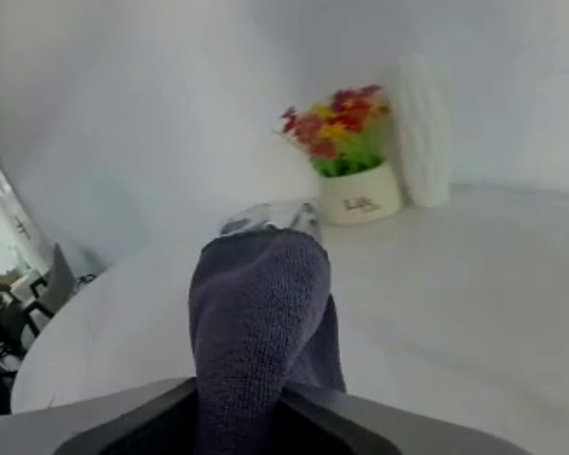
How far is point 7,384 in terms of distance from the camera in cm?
118.1

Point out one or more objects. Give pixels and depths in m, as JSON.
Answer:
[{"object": "cloth", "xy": [259, 313], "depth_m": 0.093}]

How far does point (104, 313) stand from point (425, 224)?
0.550 m

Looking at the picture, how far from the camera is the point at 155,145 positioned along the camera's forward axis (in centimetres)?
65.6

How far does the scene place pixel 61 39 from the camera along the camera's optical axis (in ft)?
1.858

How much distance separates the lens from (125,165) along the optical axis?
0.756 metres

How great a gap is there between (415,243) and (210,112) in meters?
0.469

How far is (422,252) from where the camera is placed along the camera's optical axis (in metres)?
0.306

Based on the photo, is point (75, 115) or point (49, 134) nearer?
point (75, 115)

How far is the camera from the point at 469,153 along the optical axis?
0.383 metres

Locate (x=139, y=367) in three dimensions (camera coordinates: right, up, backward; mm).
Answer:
(-176, -175, -267)

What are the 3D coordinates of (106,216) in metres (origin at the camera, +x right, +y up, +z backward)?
(-0.780, 0.065, -1.001)

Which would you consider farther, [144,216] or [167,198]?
[144,216]

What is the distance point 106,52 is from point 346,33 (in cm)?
61.1

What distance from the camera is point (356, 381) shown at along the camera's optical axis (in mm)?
195

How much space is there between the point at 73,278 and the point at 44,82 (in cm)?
111.0

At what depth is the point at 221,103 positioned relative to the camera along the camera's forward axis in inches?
20.30

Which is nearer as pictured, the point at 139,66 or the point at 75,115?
the point at 139,66
